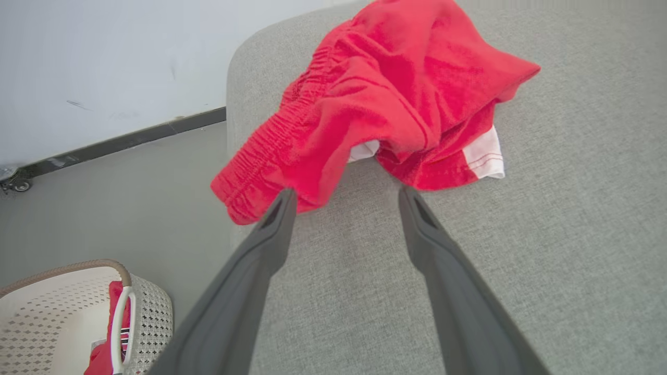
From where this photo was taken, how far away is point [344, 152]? approximately 11.8 cm
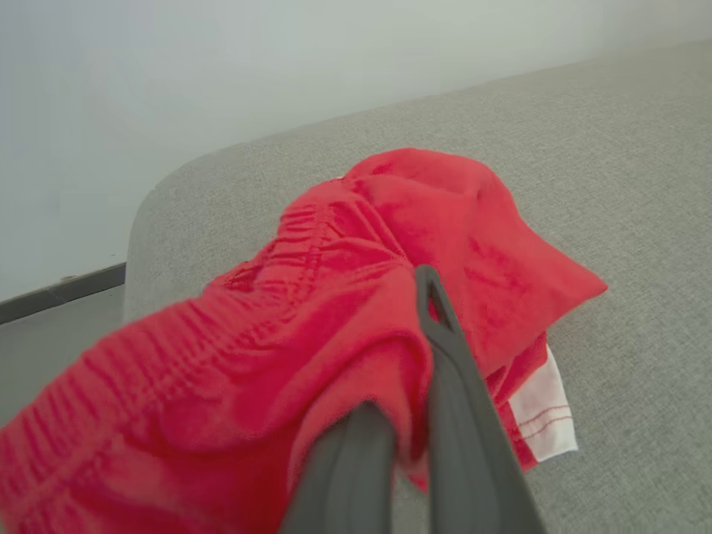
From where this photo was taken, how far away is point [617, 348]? approximately 17.9 cm
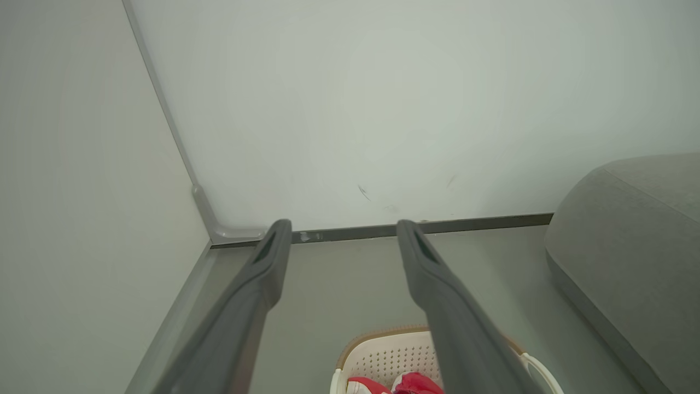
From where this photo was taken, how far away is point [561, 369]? approximately 50.4 cm
